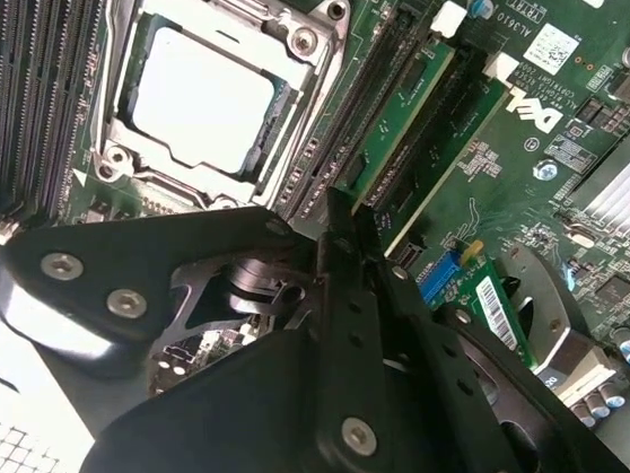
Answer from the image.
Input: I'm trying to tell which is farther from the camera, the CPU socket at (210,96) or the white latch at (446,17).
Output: I'd go with the CPU socket.
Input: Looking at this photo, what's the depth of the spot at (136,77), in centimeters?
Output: About 15.5 centimeters from the camera.
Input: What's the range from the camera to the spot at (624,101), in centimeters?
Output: Roughly 14.6 centimeters.
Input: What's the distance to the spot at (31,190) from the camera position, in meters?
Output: Depth: 0.187 meters.
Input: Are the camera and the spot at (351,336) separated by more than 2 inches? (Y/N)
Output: Y
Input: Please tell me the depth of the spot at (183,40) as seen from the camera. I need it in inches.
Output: I'd estimate 5.7 inches.
